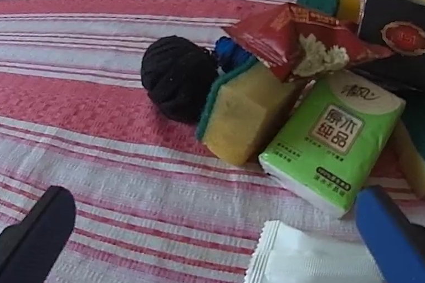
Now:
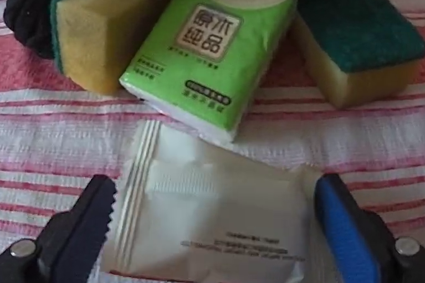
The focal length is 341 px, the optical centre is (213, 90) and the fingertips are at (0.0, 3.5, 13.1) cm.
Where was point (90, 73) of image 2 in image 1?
[231, 147]
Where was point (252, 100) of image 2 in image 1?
[361, 187]
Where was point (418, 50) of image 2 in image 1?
out of view
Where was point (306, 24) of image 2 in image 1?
[405, 127]
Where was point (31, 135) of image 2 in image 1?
[162, 189]
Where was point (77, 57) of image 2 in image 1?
[224, 132]
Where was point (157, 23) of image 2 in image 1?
[294, 114]
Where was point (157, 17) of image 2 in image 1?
[293, 108]
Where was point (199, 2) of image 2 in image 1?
[331, 102]
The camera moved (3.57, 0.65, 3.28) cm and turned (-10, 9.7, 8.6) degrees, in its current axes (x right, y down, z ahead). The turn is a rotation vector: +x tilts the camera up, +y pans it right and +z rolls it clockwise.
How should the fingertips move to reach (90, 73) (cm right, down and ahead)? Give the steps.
Same point in image 1: (231, 147)
Lens distortion: too large to triangulate
Depth by eye ≈ 14.3 cm
Right of the camera ≈ -5.4 cm
Down from the camera ≈ -0.7 cm
From the fingertips = (right, down, depth) - fingertips = (-5.4, -0.7, 14.3) - (0.0, 3.5, 13.1) = (-5.4, -4.2, 1.2) cm
Would the fingertips close on that exact spot? no
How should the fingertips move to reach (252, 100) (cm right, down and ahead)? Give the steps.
Same point in image 1: (361, 187)
Lens distortion: too large to triangulate
Depth by eye ≈ 14.8 cm
Right of the camera = (x - centre x) · depth / focal length = (252 - 213) · 14.8 / 341 = 1.7 cm
Down from the camera = (y - centre y) · depth / focal length = (100 - 90) · 14.8 / 341 = 0.4 cm
From the fingertips = (right, down, depth) - fingertips = (1.7, 0.4, 14.8) - (0.0, 3.5, 13.1) = (1.7, -3.1, 1.7) cm
Would the fingertips close on that exact spot? no
